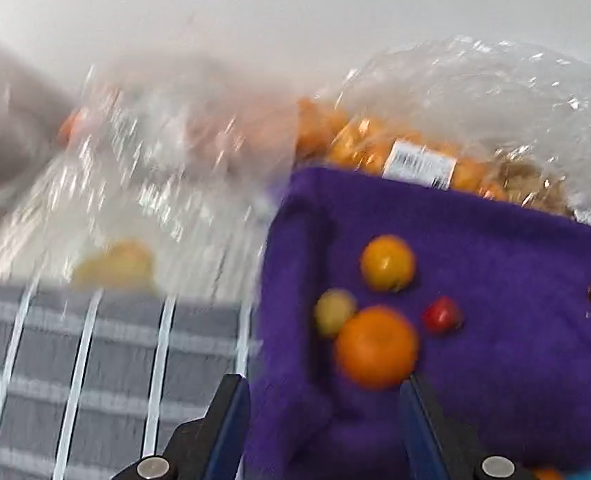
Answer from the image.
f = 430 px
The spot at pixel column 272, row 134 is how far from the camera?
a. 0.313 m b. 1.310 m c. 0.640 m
a

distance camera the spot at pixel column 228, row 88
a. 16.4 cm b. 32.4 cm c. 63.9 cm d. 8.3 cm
b

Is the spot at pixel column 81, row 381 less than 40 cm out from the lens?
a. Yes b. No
a

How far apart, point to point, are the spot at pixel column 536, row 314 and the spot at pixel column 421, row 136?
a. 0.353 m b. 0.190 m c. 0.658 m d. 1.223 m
b

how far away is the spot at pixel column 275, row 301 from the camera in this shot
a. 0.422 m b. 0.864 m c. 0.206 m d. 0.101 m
c

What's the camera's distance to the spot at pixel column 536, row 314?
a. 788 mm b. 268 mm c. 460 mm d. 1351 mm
b

